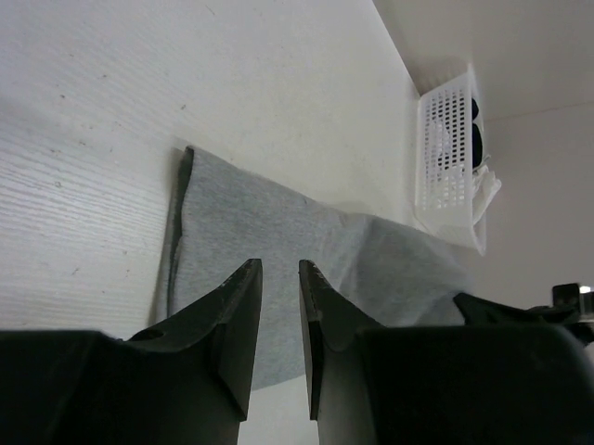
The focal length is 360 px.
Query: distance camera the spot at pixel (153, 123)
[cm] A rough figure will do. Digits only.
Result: 23
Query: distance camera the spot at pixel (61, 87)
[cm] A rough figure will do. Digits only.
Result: 18
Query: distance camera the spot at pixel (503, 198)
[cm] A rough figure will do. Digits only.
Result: 82
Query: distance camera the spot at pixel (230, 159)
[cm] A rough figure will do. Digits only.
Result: 28
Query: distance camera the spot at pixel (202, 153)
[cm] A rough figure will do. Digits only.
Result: 26
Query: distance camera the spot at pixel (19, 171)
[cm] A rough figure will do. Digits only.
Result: 17
